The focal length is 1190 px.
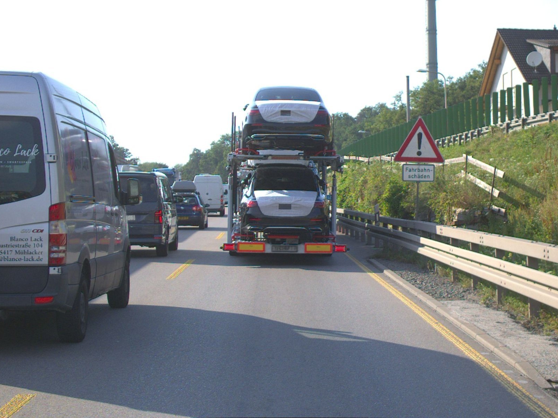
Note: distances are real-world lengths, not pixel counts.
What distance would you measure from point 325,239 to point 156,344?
1304 centimetres

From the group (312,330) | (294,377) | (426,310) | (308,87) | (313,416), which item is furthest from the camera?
(308,87)

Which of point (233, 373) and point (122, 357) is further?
point (122, 357)

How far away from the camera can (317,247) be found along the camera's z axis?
24.1 metres

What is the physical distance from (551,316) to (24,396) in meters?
6.83

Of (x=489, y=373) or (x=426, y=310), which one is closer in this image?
(x=489, y=373)

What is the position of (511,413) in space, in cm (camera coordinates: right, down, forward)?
(162, 142, 832)

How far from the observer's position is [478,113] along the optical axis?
46851 mm

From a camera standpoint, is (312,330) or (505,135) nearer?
(312,330)

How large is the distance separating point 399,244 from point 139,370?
2069cm

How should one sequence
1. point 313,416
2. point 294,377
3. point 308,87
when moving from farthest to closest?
point 308,87
point 294,377
point 313,416

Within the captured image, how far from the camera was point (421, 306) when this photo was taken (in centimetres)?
1584

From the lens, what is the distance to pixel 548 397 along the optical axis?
8962 mm

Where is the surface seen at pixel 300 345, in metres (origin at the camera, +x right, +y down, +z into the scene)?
(0.21, 1.36, 11.96)

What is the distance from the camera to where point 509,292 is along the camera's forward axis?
1573cm

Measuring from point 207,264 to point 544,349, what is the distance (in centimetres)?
1416

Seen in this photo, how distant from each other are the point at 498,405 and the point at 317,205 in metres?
15.3

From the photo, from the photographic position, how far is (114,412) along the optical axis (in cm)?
823

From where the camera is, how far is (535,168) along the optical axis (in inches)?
1222

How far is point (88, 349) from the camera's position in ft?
37.5

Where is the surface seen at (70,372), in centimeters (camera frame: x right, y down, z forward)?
(-175, 136, 1003)

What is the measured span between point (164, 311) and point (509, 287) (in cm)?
455

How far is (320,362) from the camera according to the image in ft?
35.4
